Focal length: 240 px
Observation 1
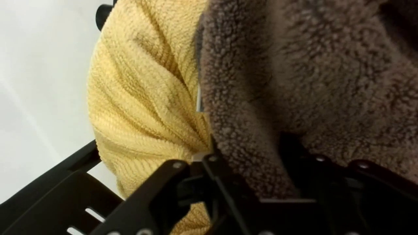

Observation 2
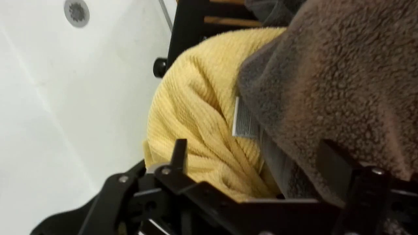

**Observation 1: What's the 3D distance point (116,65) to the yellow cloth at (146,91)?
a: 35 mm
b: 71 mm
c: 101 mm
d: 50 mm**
a

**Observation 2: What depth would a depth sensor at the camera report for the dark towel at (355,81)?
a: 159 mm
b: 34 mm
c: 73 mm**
a

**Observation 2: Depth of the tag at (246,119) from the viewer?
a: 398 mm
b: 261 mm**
b

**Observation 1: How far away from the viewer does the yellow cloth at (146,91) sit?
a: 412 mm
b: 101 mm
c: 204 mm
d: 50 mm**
c

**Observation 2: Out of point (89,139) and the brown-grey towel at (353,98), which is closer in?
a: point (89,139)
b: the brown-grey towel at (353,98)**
b

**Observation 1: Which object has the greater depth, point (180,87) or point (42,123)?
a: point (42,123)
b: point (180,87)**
a

